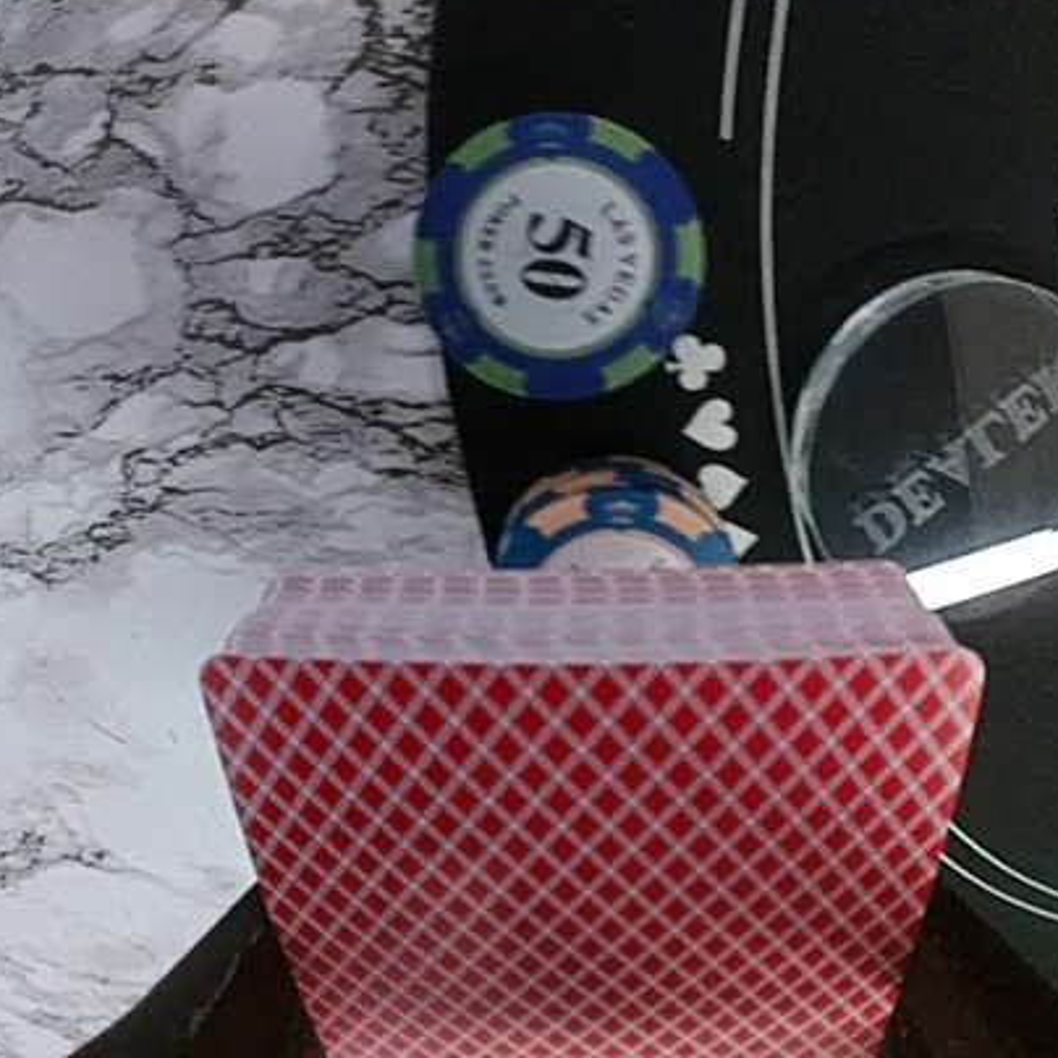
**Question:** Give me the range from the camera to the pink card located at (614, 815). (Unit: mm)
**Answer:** About 67 millimetres from the camera.

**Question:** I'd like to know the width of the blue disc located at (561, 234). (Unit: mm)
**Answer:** I'd put it at 39 millimetres.

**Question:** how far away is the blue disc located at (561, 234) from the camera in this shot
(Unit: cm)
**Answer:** It's about 11.7 centimetres away.

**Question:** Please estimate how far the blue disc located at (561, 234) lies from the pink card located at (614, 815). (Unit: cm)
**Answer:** roughly 7.7 centimetres

